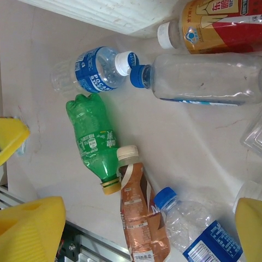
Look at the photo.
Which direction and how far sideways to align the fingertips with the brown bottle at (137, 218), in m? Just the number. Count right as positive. -0.015
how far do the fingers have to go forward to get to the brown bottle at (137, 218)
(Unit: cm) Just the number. 13.0
